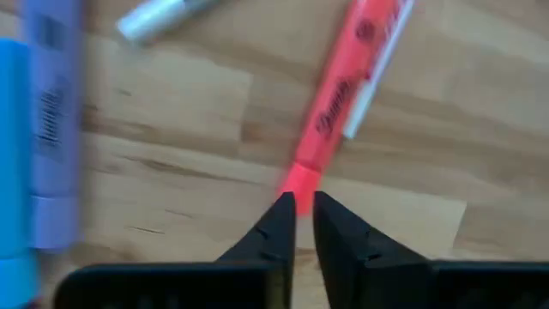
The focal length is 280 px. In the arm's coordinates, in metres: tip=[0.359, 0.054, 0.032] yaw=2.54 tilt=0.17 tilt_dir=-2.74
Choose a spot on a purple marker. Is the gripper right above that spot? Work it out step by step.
Purple marker: at (50, 120)
Going straight down, the gripper lands at: (295, 178)
Offset right in the image ≈ -0.106 m
Offset up in the image ≈ 0.030 m
Image right, in the arm's axes = (cos(yaw), sin(yaw)) = (cos(2.54), sin(2.54)) = (-0.824, 0.566)
Image up, in the arm's axes = (-sin(yaw), cos(yaw)) = (-0.566, -0.824)
Move = offset right · image right + offset up · image up = -0.106 · (-0.824, 0.566) + 0.030 · (-0.566, -0.824) = (0.070, -0.085) m
Target = tip + move = (0.359, 0.054) + (0.070, -0.085) = (0.429, -0.031) m
Distance to move = √(0.070² + (-0.085)²) = 0.110 m
Lined up (within 0.02 m)? 0.110 ≥ 0.02, so no
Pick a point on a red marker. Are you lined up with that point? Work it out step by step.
Red marker: at (340, 93)
Going straight down, the gripper lands at: (295, 178)
Offset right in the image ≈ 0.022 m
Offset up in the image ≈ 0.043 m
Image right, in the arm's axes = (cos(yaw), sin(yaw)) = (cos(2.54), sin(2.54)) = (-0.824, 0.566)
Image up, in the arm's axes = (-sin(yaw), cos(yaw)) = (-0.566, -0.824)
Move = offset right · image right + offset up · image up = 0.022 · (-0.824, 0.566) + 0.043 · (-0.566, -0.824) = (-0.042, -0.023) m
Target = tip + move = (0.359, 0.054) + (-0.042, -0.023) = (0.317, 0.031) m
Distance to move = √((-0.042)² + (-0.023)²) = 0.048 m
Lined up (within 0.02 m)? 0.048 ≥ 0.02, so no
